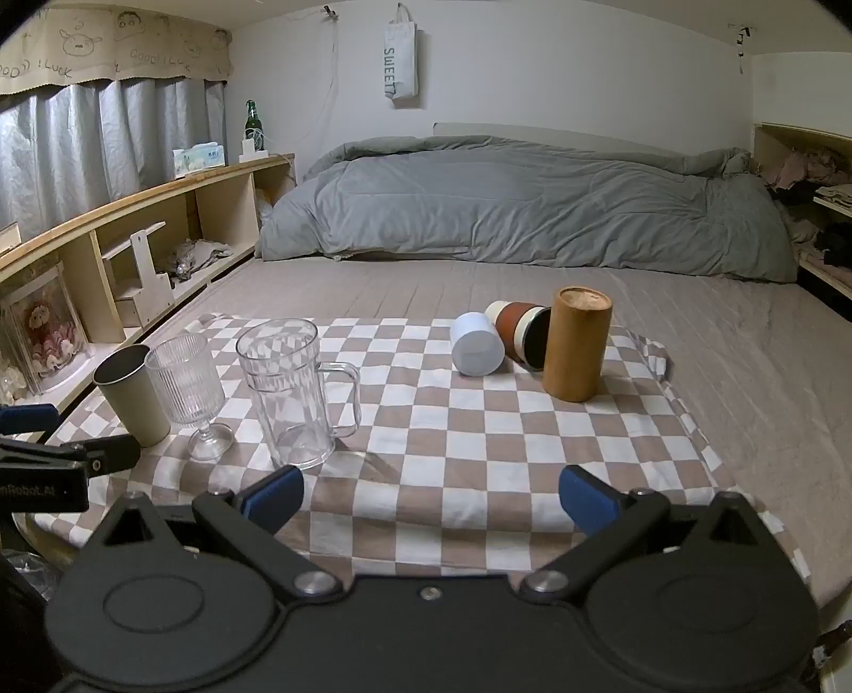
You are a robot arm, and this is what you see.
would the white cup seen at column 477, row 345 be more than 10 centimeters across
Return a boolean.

False

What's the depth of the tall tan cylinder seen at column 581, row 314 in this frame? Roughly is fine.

39 centimeters

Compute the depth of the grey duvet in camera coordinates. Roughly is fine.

110 centimeters

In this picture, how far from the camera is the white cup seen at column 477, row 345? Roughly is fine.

47 centimeters

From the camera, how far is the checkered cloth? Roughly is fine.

35 centimeters

